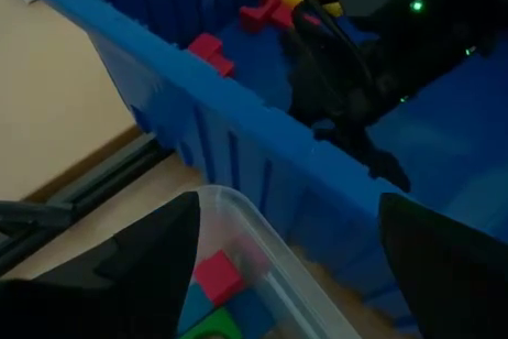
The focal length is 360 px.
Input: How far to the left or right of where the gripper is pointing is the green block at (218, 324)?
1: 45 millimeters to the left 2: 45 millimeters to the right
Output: 1
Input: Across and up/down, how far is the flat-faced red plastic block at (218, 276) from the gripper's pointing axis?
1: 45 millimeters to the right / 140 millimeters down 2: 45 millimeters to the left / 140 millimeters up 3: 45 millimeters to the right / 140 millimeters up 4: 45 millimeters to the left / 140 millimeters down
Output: 4
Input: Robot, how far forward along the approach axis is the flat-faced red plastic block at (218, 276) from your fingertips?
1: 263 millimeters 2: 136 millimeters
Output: 2
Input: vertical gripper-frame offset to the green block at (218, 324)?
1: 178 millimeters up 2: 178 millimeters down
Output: 2
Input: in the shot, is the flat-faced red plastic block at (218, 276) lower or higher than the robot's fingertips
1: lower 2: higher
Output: 1
